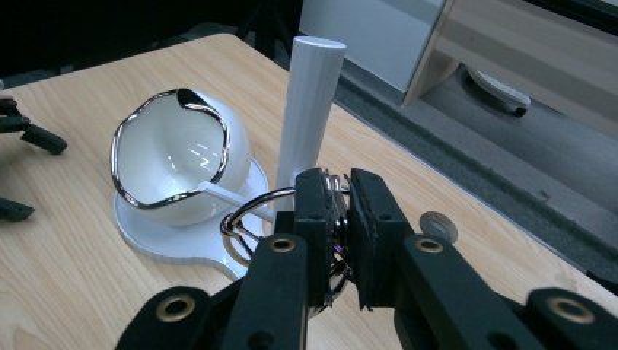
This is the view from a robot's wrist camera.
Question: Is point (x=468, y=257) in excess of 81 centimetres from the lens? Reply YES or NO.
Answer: NO.

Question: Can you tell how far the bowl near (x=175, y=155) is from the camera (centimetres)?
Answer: Approximately 35.6 centimetres.

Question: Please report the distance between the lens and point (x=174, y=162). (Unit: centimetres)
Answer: Approximately 35.6 centimetres.

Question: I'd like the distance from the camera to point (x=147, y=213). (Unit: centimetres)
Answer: Approximately 28.2 centimetres.

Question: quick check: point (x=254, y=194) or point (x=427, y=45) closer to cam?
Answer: Point (x=254, y=194).

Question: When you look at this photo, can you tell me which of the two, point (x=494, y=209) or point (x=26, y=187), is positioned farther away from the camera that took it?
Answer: Point (x=494, y=209).

